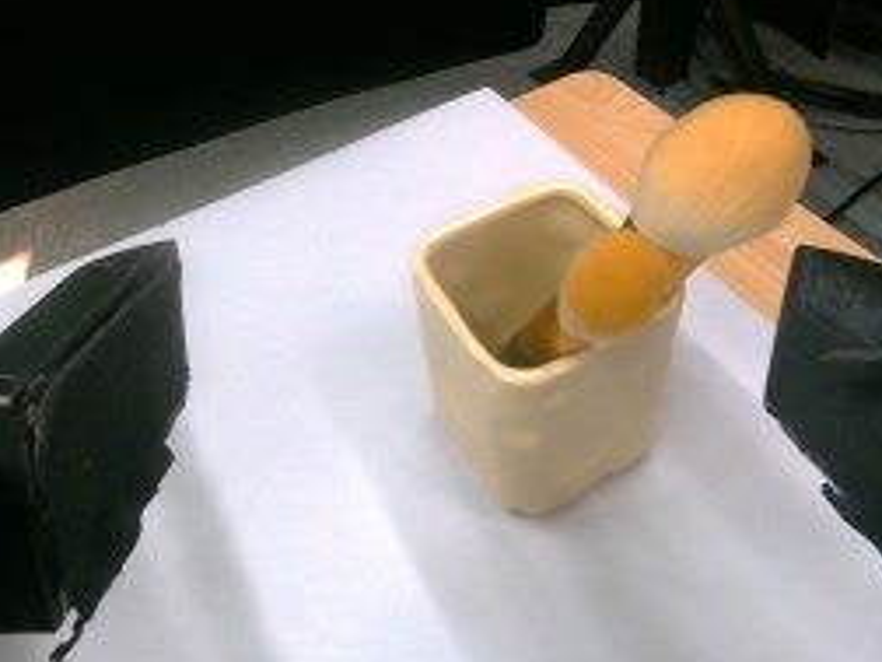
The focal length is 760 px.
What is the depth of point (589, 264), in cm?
21.3
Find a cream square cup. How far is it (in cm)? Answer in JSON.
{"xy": [554, 422], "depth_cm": 26.8}
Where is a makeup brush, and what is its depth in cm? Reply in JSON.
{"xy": [726, 173], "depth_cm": 21.6}
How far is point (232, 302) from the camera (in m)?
0.436
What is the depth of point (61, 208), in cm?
150.6
